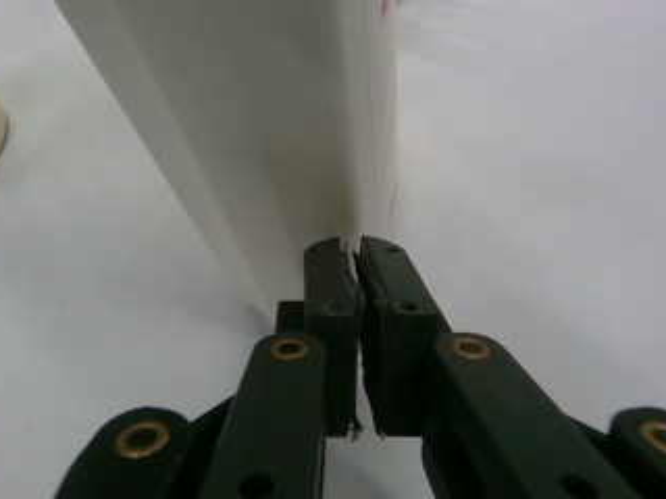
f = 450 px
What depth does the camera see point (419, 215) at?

Approximately 0.160 m.

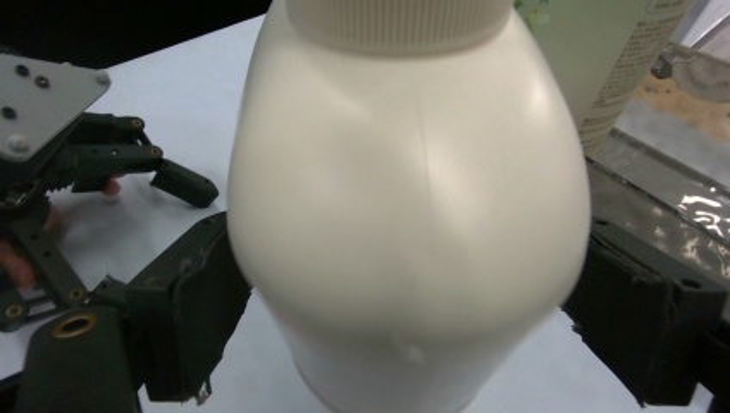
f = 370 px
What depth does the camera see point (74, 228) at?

Approximately 0.262 m.

